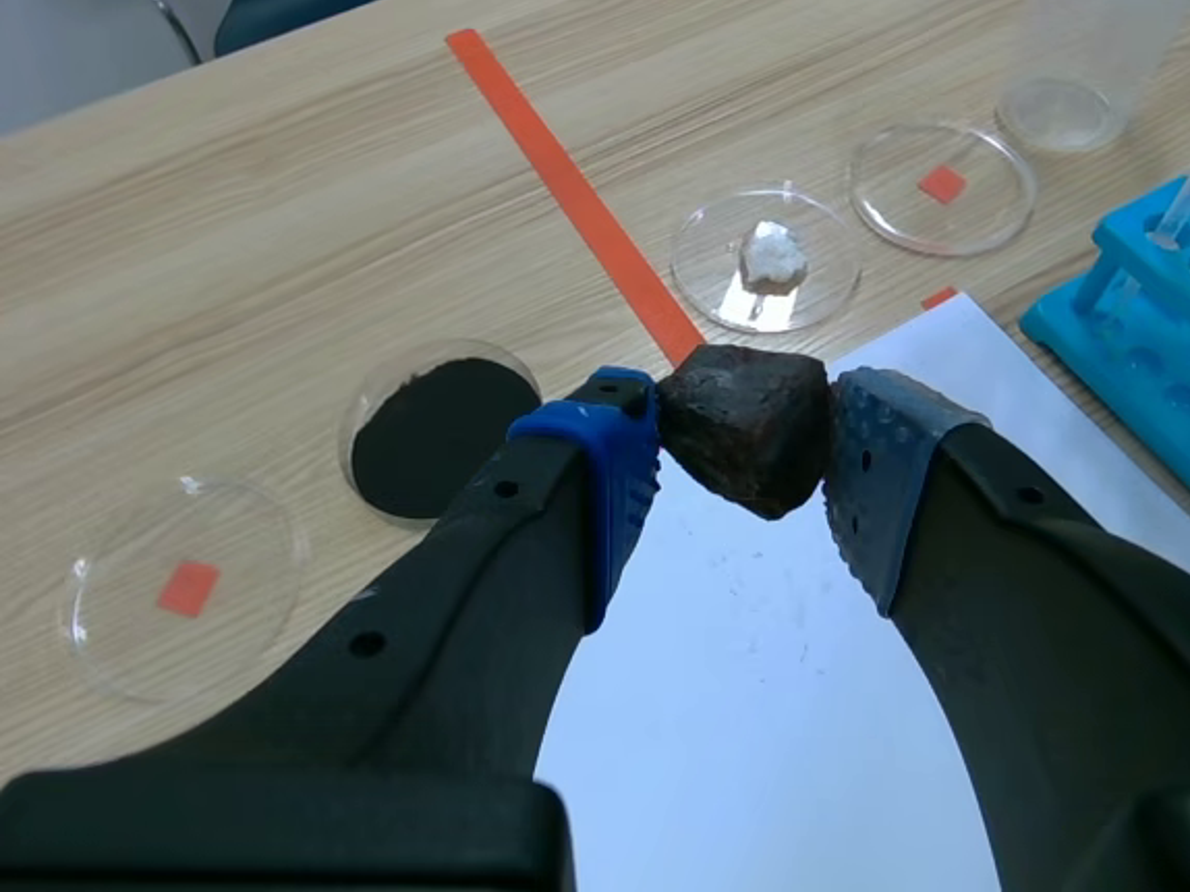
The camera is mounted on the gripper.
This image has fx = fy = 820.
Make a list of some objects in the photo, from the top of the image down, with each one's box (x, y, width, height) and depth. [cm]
red tape strip: [446, 29, 259, 336], 37.8 cm
clear petri dish: [850, 122, 187, 135], 41.6 cm
clear petri dish: [672, 185, 188, 149], 38.2 cm
white rock: [740, 222, 69, 73], 38.1 cm
black powder: [350, 359, 191, 160], 35.3 cm
clear petri dish: [64, 477, 243, 224], 32.5 cm

